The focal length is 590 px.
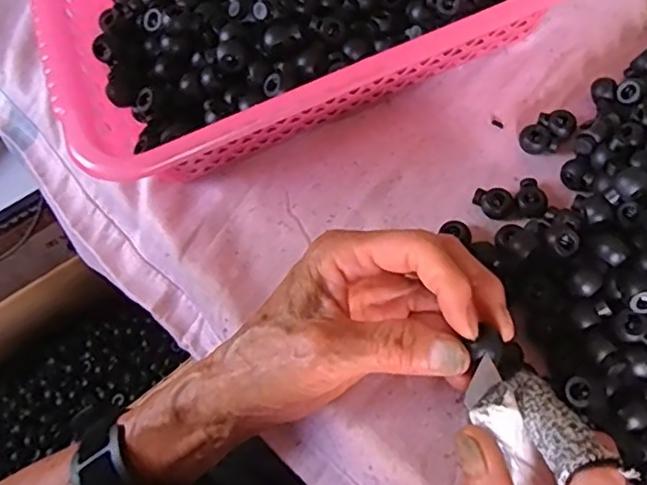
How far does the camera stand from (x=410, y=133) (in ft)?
1.166

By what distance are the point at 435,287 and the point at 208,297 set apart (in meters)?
0.141

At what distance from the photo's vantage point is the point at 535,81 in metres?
0.355

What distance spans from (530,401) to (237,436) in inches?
5.57

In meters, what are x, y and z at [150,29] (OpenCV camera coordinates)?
(-0.101, -0.127, 0.344)

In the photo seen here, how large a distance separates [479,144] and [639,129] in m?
0.089

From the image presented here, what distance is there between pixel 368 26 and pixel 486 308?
0.183m

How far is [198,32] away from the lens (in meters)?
0.336

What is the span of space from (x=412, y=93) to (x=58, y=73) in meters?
0.203

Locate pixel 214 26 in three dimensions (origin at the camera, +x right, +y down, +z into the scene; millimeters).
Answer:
(-62, -126, 333)

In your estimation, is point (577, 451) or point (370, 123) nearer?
point (577, 451)

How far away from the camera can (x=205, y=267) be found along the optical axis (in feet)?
1.111

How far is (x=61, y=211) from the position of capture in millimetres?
389

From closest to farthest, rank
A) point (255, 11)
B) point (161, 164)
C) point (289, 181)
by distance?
point (161, 164), point (255, 11), point (289, 181)

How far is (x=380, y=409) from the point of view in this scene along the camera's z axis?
30.6 centimetres

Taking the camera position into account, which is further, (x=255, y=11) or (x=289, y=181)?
(x=289, y=181)

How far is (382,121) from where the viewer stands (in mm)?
360

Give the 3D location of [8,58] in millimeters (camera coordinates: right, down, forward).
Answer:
(-217, -130, 415)

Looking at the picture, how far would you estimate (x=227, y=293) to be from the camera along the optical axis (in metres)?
0.336

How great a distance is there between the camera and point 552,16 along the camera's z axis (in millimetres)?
369

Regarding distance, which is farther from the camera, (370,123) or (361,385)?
(370,123)

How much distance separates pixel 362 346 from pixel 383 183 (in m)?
0.126

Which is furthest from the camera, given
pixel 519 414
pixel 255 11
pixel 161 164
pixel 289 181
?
pixel 289 181
